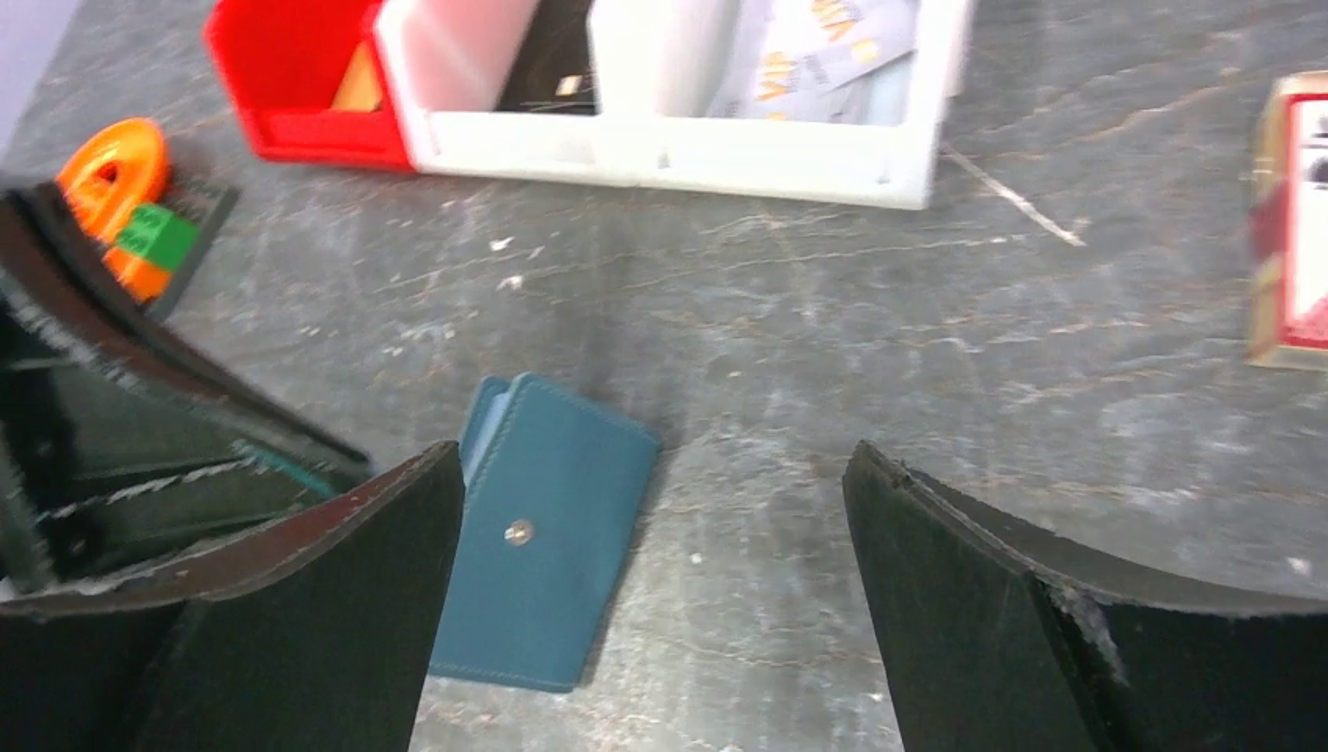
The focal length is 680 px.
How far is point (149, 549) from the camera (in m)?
0.189
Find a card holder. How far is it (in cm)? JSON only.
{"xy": [559, 455], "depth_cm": 24.5}
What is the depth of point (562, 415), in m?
0.245
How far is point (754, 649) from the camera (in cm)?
24.6
